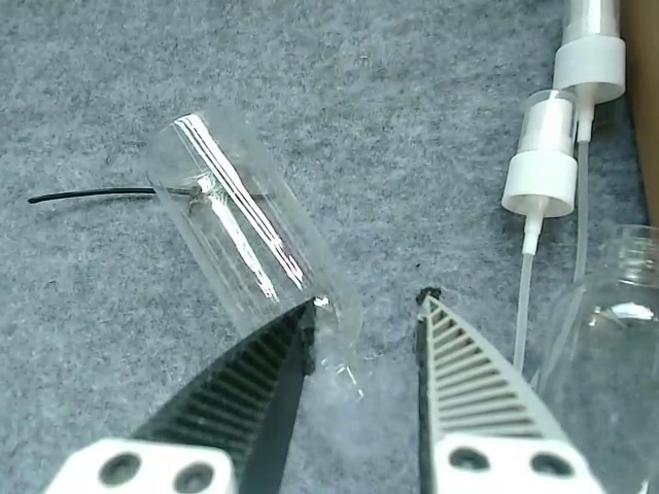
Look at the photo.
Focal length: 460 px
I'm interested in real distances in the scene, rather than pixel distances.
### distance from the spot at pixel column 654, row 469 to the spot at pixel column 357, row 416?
98mm

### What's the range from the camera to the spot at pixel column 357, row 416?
168mm

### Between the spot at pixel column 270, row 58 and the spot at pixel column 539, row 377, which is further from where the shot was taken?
the spot at pixel column 270, row 58

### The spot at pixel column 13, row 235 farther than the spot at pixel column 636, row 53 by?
50mm

